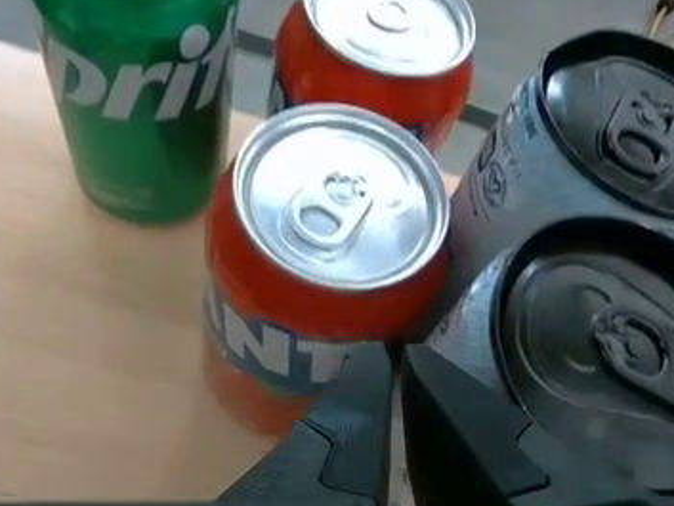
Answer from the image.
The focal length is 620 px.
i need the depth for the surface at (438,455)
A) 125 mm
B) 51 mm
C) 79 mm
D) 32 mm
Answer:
C
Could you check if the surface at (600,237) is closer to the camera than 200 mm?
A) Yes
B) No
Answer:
A
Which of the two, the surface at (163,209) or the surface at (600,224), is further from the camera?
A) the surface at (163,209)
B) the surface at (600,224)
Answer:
A
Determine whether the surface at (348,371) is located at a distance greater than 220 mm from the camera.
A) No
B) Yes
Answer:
A
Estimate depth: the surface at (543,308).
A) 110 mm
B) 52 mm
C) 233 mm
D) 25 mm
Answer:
A
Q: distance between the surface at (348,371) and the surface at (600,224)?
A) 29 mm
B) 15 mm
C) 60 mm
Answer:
C
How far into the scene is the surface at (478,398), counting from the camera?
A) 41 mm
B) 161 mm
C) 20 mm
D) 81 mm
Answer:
D
